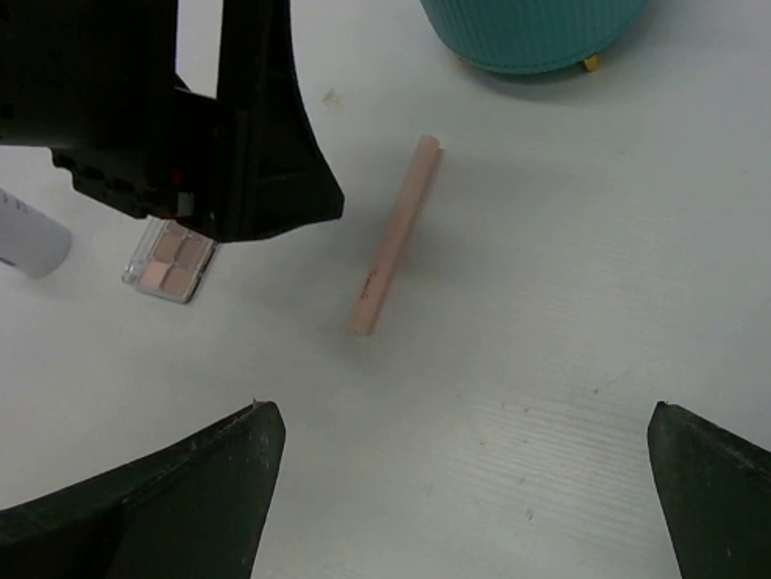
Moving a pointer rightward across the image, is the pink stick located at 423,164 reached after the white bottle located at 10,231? yes
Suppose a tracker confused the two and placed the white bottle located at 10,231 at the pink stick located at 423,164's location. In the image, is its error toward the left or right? right
